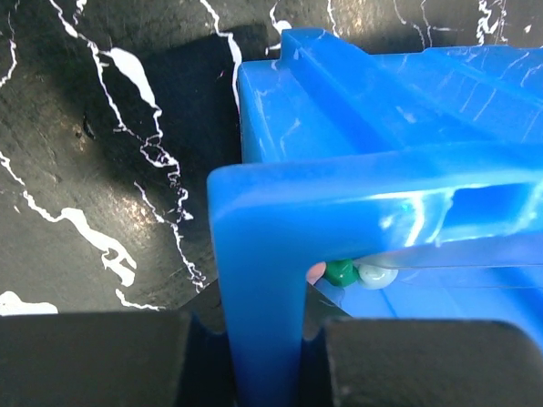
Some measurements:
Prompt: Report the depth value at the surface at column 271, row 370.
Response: 6.9 cm

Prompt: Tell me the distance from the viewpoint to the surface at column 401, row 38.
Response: 18.5 cm

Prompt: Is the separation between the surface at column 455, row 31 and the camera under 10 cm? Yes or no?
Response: no

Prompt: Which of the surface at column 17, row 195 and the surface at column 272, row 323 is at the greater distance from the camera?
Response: the surface at column 17, row 195

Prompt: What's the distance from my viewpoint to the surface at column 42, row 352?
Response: 3.4 cm

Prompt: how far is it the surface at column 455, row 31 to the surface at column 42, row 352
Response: 23.1 cm

